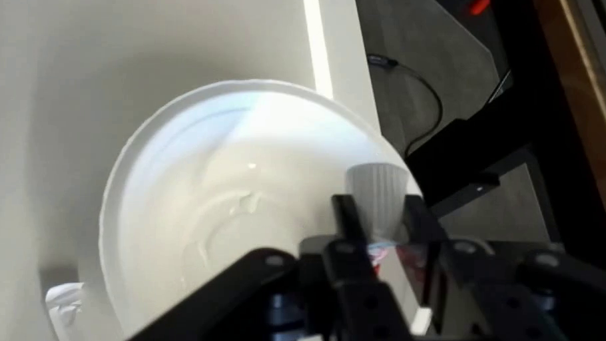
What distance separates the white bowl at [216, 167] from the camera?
0.259m.
